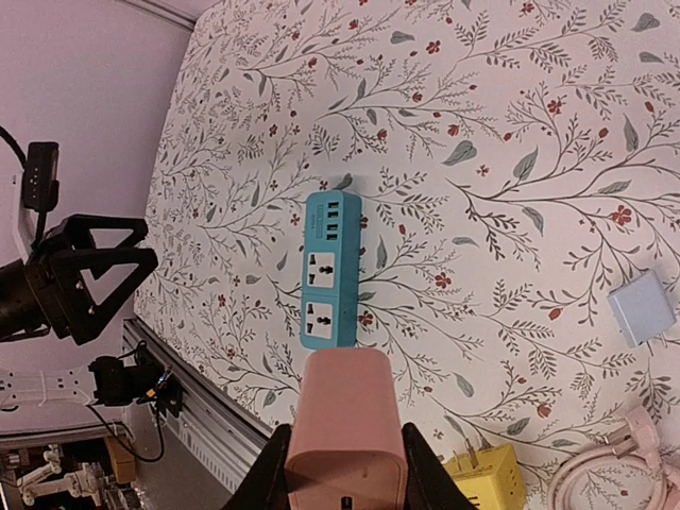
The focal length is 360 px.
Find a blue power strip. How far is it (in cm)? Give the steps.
Pixel: (334, 211)
Edges: (303, 269), (359, 271)
Apparent size = √((359 - 303)² + (271 - 269)²) = 56 px
Real size ≈ 5.6 cm
Depth = focal length · real size / apparent size = 360 · 5.6 / 56 = 36.0 cm
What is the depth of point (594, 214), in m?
0.233
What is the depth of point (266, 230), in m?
0.453
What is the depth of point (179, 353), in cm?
57.7
